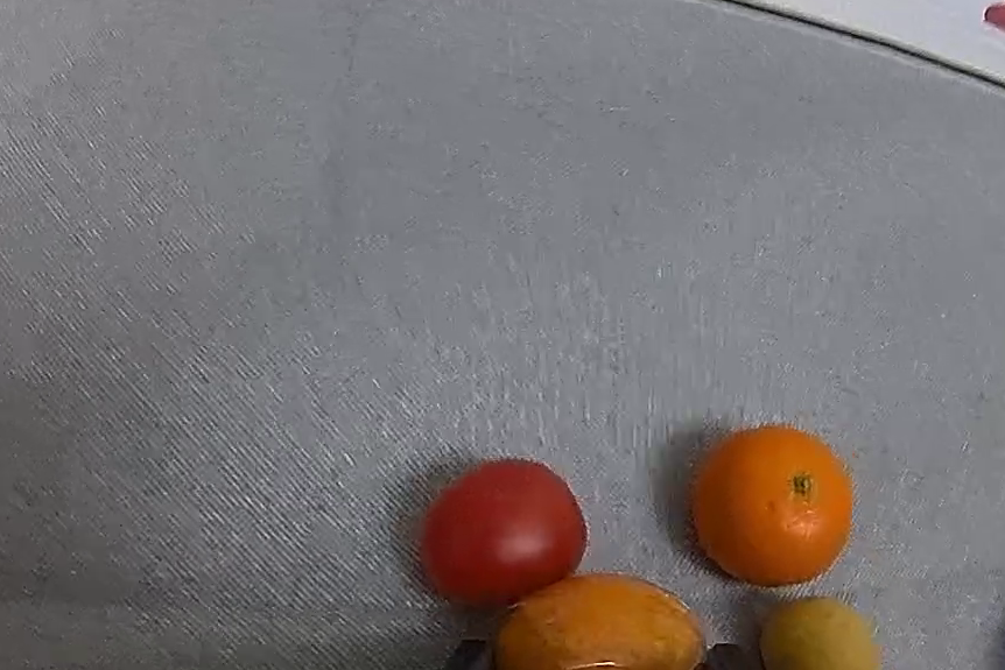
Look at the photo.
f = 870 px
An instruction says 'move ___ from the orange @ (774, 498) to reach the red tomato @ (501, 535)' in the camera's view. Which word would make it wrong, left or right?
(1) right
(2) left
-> (1)
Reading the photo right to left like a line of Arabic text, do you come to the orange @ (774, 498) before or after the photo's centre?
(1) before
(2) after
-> (1)
